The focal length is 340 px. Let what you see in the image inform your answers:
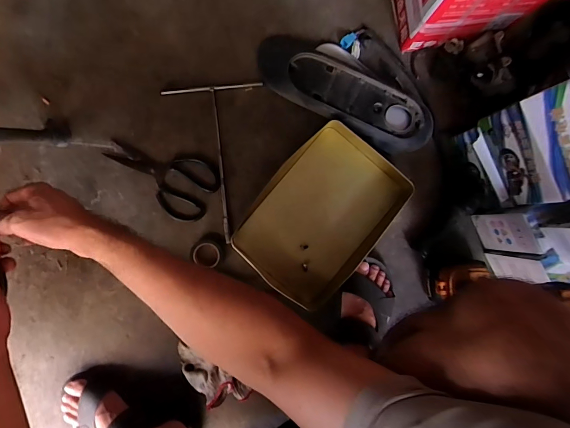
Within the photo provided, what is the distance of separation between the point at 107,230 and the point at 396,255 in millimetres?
547

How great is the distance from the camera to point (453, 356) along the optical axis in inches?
10.26

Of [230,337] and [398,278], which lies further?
[398,278]

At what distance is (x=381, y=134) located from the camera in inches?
25.53

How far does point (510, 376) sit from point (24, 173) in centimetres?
79.9

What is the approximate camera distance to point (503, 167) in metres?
0.605

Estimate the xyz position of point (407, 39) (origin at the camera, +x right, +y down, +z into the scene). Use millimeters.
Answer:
(247, -351, 677)

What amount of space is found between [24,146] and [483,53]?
2.942 feet

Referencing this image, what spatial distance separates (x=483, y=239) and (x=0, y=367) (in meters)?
0.798

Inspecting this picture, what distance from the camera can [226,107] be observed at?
0.670m

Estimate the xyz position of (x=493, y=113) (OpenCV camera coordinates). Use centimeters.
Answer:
(35.1, -16.9, 56.6)

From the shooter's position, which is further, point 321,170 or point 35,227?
point 321,170

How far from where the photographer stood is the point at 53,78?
65.5cm

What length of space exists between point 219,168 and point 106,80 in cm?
27.6

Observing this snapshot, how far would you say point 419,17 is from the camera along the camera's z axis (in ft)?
2.015

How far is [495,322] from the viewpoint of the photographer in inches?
9.75

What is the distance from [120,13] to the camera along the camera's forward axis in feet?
2.154

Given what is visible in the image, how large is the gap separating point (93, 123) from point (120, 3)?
243 millimetres

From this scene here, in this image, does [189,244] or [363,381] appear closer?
[363,381]

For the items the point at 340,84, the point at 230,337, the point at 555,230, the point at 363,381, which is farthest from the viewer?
the point at 340,84

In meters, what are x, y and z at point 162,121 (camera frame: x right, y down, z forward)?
(-0.242, -0.182, 0.660)

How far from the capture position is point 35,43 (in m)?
0.658

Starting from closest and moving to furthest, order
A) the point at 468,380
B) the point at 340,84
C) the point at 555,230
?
the point at 468,380 → the point at 555,230 → the point at 340,84
